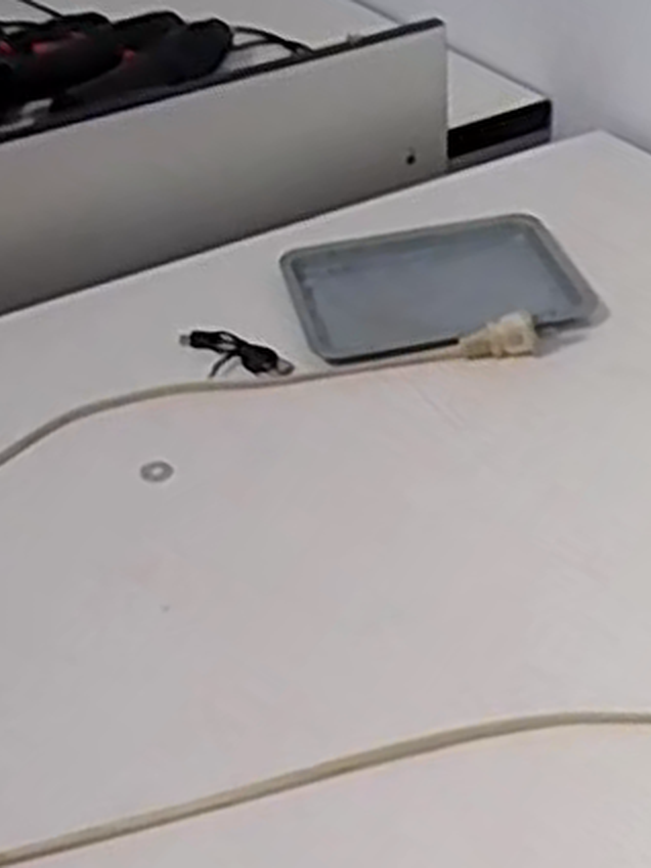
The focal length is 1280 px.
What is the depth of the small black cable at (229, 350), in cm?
72.5
